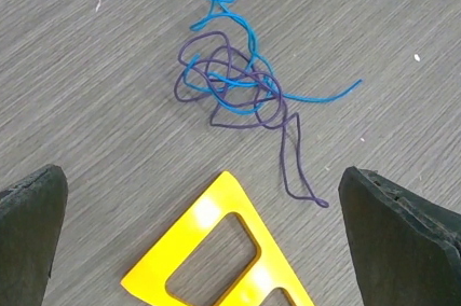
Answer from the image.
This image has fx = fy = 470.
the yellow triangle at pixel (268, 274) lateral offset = 1.3 inches right.
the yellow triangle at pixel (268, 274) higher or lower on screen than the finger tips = Lower.
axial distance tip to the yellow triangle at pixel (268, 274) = 1.2 inches.
